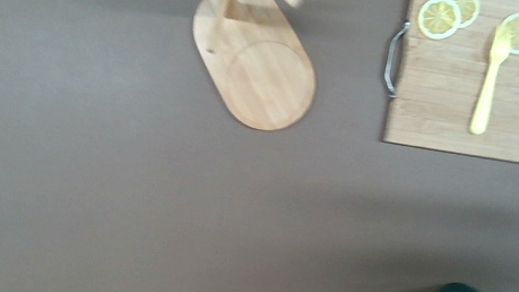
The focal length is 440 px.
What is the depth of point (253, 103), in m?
0.641
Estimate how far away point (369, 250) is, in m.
0.688
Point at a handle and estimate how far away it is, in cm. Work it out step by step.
Position in the image: (479, 122)
Edge pixels: (476, 133), (494, 63)
Size in pixels = sqrt((494 - 476)**2 + (133 - 63)**2) = 72 px
True size ~ 10.4 cm
Distance = focal length * true size / size in pixels = 440 * 10.4 / 72 = 63.6 cm
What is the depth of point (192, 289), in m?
0.684
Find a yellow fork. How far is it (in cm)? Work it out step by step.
Position in the image: (499, 52)
Edge pixels: (476, 133), (507, 27)
Size in pixels = sqrt((507 - 476)**2 + (133 - 27)**2) = 110 px
True size ~ 15.8 cm
Distance = focal length * true size / size in pixels = 440 * 15.8 / 110 = 63.2 cm
